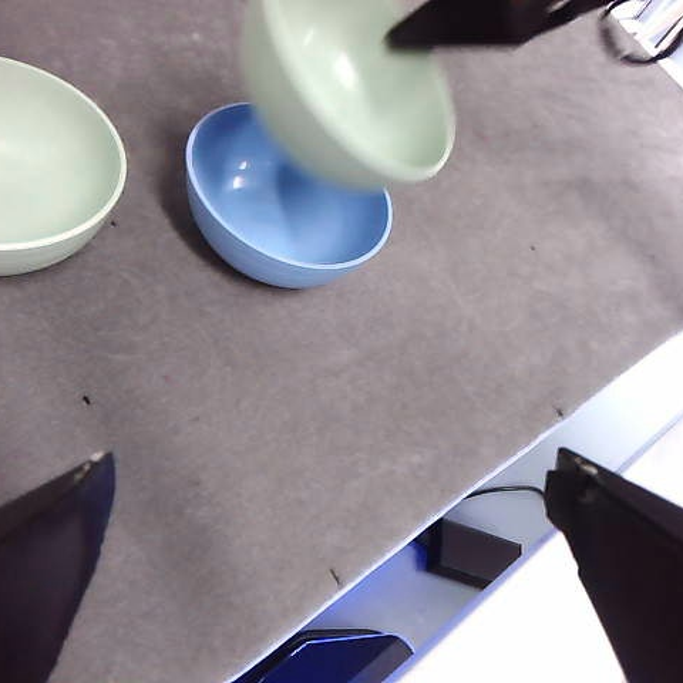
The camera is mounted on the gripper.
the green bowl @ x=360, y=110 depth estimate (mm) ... 422
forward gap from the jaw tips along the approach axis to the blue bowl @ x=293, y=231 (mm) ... 338
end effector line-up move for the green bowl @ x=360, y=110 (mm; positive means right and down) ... (17, -66)
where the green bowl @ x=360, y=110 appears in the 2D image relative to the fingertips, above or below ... above
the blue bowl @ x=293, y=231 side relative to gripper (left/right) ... left
